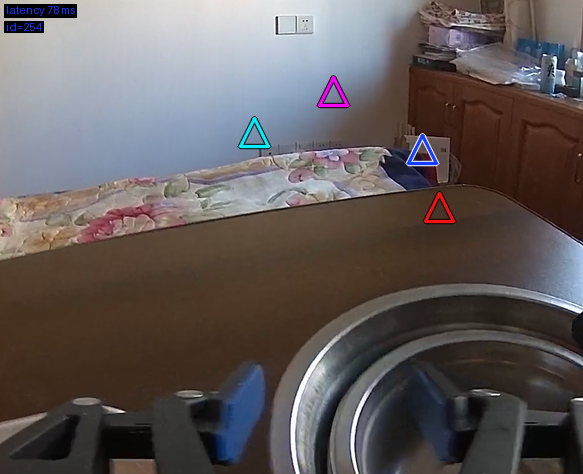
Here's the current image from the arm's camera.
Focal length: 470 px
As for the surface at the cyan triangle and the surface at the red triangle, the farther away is the surface at the cyan triangle.
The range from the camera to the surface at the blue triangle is 7 ft.
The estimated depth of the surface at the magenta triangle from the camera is 7 ft.
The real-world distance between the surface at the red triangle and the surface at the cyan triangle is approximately 6 ft.
